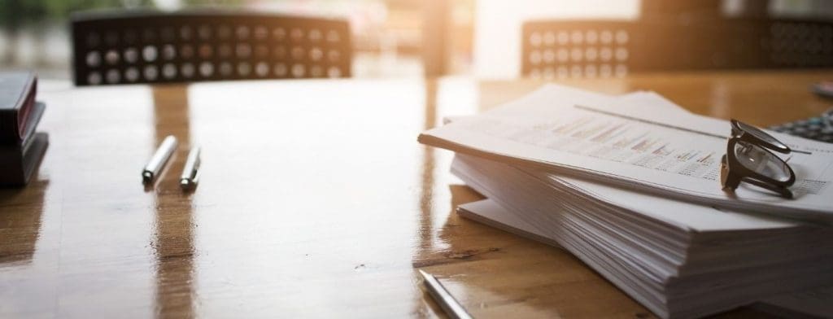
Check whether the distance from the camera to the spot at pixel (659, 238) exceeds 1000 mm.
Nope
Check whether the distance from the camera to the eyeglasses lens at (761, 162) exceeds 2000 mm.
Nope
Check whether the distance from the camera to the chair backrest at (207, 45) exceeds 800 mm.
Yep
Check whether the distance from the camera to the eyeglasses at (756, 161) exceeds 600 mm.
Yep
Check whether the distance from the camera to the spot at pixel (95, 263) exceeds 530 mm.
Yep
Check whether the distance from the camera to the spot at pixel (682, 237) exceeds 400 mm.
Yep
